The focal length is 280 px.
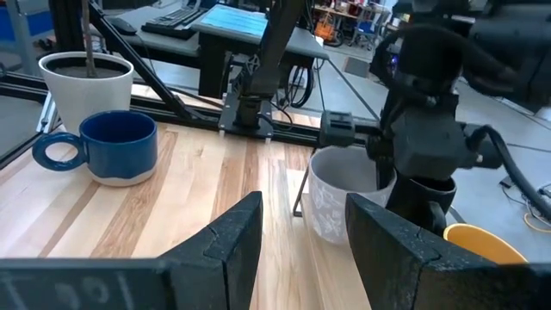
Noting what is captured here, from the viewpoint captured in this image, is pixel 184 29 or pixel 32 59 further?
pixel 32 59

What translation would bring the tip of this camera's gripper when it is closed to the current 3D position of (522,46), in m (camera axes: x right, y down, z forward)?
(0.152, -0.093, 0.076)

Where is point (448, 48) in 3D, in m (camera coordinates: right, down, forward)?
(0.140, -0.089, 0.228)

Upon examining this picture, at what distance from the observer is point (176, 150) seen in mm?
589

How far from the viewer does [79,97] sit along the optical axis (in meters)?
0.461

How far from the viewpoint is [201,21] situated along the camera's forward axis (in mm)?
1012

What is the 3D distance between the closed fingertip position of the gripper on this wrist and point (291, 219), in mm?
389

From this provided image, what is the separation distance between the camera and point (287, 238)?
44.8cm

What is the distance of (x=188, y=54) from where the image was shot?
1.038 meters

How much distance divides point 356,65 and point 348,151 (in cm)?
541.1

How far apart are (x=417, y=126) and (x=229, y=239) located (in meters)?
0.226

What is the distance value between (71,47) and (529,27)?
0.737 metres

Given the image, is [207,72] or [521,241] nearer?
[207,72]

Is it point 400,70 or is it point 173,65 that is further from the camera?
point 173,65

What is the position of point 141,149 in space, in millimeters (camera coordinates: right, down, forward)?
(-221, -12, 444)

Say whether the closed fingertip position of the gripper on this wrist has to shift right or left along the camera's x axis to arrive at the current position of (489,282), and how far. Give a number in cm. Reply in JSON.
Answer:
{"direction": "right", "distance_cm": 2.2}

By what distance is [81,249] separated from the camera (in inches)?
14.13

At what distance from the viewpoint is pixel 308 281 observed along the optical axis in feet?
1.278

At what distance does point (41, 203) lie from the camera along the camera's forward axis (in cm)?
40.6

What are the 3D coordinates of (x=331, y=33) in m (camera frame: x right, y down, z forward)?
(1.067, -2.527, 5.674)

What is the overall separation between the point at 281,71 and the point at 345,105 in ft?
9.286

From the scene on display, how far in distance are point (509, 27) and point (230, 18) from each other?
119.4 centimetres

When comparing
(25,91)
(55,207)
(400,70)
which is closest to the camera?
(400,70)

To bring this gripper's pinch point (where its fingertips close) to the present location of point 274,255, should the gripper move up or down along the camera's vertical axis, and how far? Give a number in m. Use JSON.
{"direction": "down", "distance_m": 0.129}

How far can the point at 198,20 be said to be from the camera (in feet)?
3.427

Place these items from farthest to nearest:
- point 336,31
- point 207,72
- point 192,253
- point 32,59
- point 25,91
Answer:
point 336,31
point 32,59
point 207,72
point 25,91
point 192,253

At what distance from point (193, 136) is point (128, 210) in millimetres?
257
